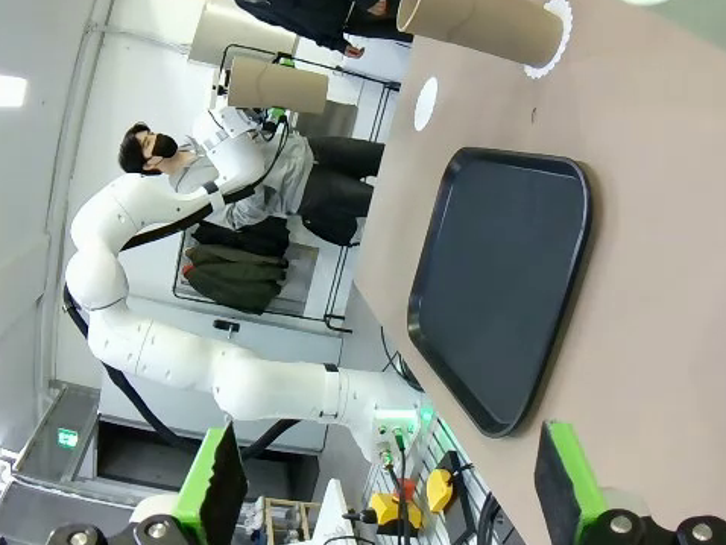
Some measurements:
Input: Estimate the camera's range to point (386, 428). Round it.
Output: 99 centimeters
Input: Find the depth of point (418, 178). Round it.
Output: 88 centimeters
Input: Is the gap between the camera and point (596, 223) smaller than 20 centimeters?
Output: no
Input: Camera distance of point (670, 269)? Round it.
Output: 33 centimeters
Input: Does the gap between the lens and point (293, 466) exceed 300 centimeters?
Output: yes
